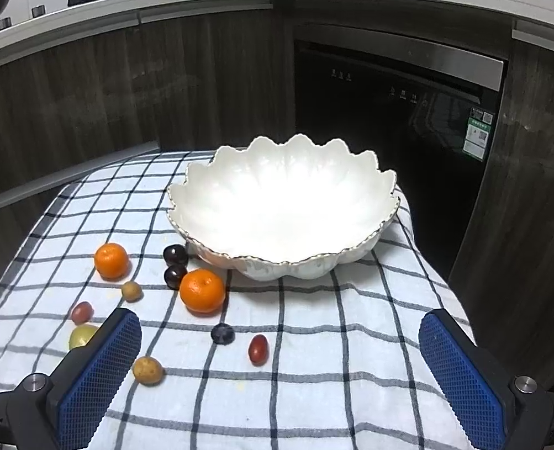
### Which is nearer to us in this shot, the spot at [258, 12] or the spot at [429, 382]?
spot at [429, 382]

### Guess how far the spot at [407, 425] is from the lens. I need it in inches.
8.4

### What's the distance to the spot at [311, 381] from the camera position? I need it in inches.
10.7

### How far from the spot at [25, 43] is the spot at [407, 425]? I need it in inches.
35.8

### The spot at [261, 79] is it farther from camera than the spot at [346, 242]? True or false?
True.

### Estimate the distance between the camera and the spot at [25, 43]. I need it in inches.
20.4

### Between the spot at [346, 242] and the spot at [258, 12], what's the distance? I need it in inches.
27.6

